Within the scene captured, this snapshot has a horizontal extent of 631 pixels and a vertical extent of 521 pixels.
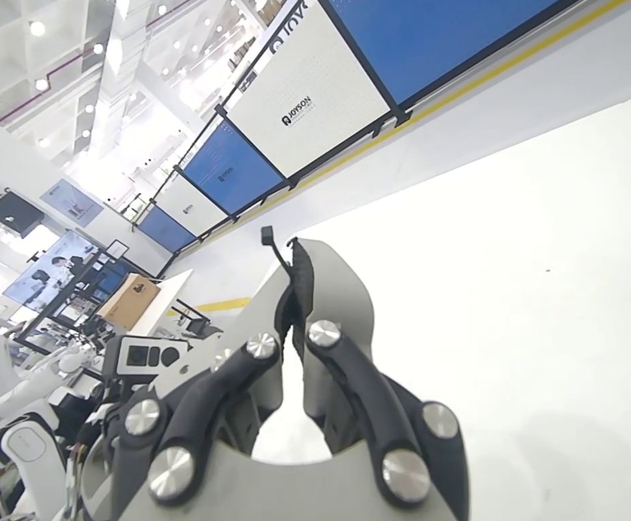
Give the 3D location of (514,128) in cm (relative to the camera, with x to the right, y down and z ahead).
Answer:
(92.9, -61.5, 148.0)

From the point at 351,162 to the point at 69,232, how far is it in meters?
4.310

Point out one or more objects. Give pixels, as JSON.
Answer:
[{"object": "thin black zip tie", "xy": [266, 236]}]

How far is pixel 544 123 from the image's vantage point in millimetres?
1370

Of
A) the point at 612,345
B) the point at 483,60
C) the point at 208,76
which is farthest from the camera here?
the point at 208,76

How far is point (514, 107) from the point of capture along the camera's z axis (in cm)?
157.0

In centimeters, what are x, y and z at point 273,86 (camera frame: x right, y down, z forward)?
(-33.3, -144.0, 251.5)

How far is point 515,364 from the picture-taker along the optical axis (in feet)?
0.854

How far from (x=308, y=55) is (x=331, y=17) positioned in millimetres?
278

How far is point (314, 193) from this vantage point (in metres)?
2.674

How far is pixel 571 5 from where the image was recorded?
171.1 centimetres

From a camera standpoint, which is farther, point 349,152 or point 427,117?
point 349,152

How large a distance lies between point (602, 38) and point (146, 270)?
562.2 cm

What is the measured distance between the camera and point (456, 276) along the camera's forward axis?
0.357 m

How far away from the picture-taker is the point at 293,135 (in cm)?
280.1

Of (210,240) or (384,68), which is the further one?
(210,240)

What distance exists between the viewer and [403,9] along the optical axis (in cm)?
190.9

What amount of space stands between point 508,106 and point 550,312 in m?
1.756
